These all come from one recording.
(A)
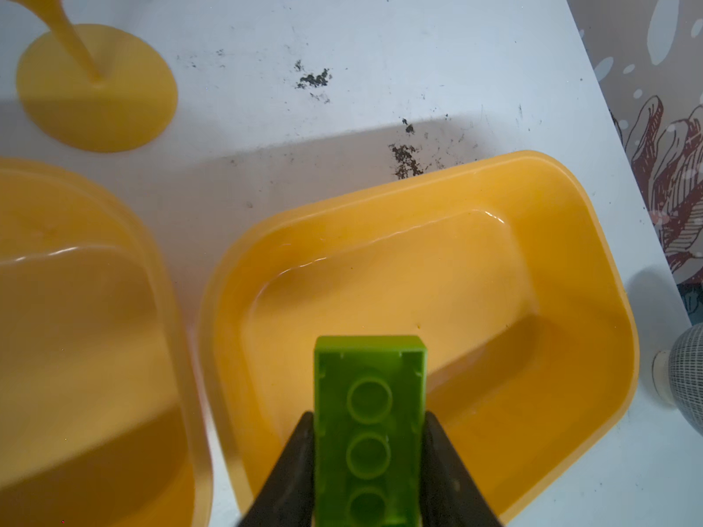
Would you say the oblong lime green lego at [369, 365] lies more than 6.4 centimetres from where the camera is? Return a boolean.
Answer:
true
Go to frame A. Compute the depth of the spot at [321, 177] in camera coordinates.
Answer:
20.9 centimetres
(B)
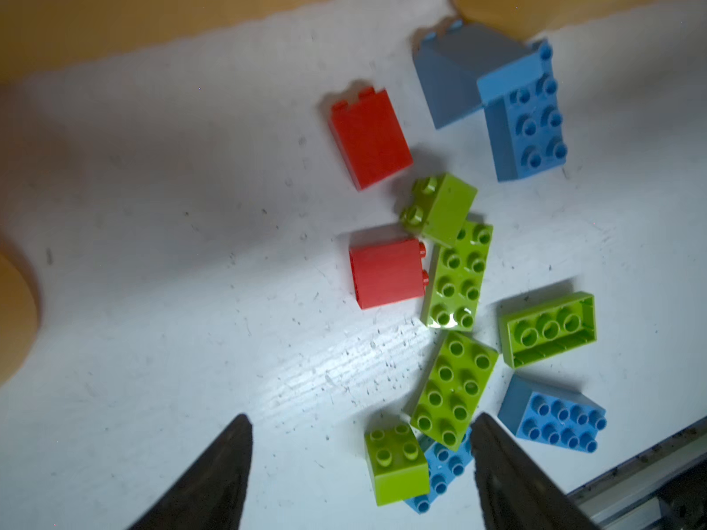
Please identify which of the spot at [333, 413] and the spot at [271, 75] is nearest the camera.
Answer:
the spot at [271, 75]
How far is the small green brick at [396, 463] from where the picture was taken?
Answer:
17.3 centimetres
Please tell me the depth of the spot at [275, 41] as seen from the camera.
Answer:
15.1 centimetres
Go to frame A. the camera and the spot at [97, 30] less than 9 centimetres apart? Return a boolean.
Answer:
false
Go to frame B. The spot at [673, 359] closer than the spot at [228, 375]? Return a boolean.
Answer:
false
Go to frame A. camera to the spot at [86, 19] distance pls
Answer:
18.1 centimetres
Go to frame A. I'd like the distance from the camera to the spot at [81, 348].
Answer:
15.6 centimetres
